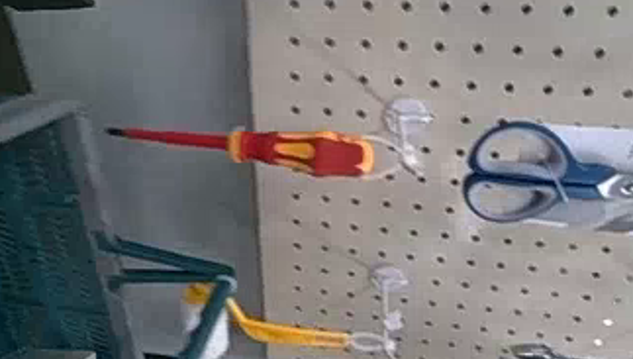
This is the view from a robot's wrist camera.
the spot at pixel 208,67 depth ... 16.2 inches
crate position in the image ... 30,220
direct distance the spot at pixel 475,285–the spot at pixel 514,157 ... 7.7 inches
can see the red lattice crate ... no
